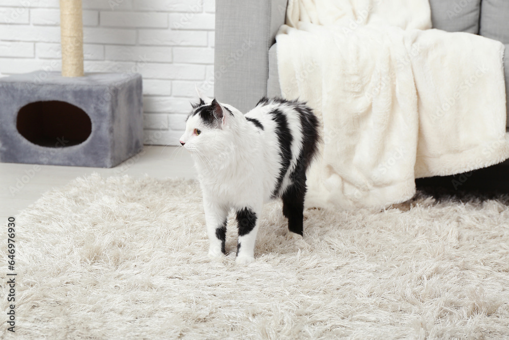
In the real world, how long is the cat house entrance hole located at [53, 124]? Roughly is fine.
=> 0.2 m
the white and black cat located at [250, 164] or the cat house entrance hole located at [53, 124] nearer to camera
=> the white and black cat
